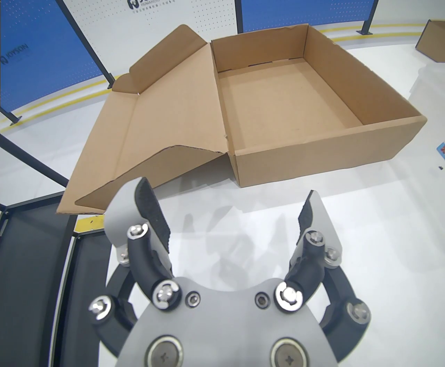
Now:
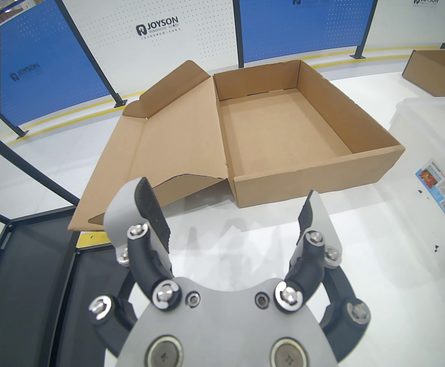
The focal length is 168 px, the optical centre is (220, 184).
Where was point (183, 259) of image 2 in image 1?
[179, 242]
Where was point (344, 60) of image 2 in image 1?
[350, 36]
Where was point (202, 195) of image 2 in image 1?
[200, 174]
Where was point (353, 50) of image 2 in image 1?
[359, 26]
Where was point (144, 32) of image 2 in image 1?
[136, 5]
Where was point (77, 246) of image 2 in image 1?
[75, 230]
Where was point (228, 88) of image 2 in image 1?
[227, 57]
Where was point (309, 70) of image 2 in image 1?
[318, 36]
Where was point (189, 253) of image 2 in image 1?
[185, 236]
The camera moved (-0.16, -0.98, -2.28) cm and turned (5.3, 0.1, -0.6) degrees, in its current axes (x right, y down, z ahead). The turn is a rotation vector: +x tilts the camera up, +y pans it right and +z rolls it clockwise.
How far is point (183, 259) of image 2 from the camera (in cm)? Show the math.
Match in image 1: (179, 242)
Lens distortion: small
With the camera's turn undone = (179, 242) rotated by (-5.3, -0.1, 0.6) degrees = (176, 260)
Disparity in x = 176 - 183 = -7 px, too small to triangulate
Estimated depth: about 22.2 cm
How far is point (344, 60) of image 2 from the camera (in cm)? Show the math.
Match in image 1: (350, 36)
Lens distortion: too large to triangulate
Estimated depth: about 168.2 cm
